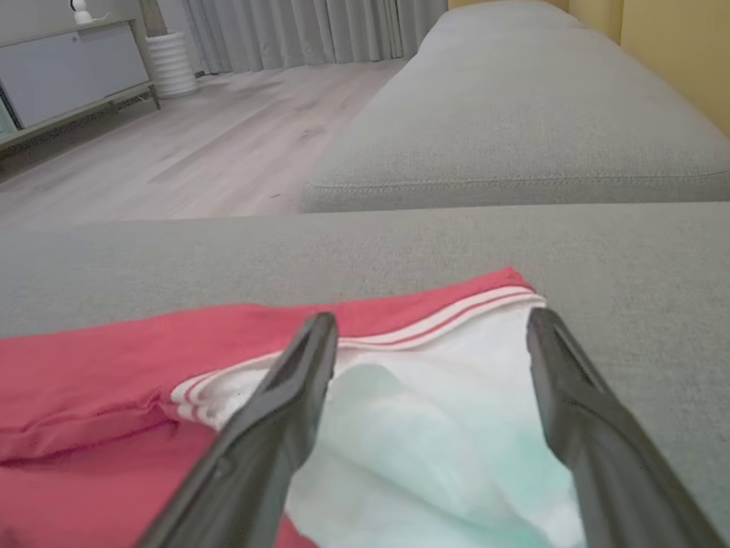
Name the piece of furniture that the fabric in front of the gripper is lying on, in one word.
Sofa

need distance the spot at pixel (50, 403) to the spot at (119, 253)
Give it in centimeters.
20.9 cm

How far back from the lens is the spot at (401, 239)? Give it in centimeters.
33.9 cm

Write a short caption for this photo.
Gripper over red and white fabric

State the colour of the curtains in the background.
The curtains are grey.

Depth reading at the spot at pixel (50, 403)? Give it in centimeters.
21.4 cm

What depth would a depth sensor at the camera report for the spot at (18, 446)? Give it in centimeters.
20.4 cm

